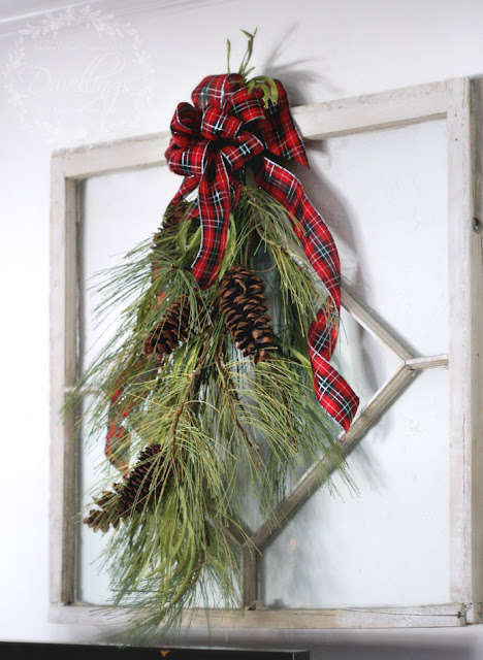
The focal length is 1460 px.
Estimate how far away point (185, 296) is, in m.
1.794
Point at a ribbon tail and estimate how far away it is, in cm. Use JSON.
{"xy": [331, 282], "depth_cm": 179.5}
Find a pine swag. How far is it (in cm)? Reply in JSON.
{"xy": [217, 355], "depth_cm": 181.4}
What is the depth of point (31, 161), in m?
2.089
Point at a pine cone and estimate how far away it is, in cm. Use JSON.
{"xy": [247, 312], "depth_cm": 176.8}
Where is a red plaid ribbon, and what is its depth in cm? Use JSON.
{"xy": [216, 178], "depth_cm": 184.0}
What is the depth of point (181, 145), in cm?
185.6
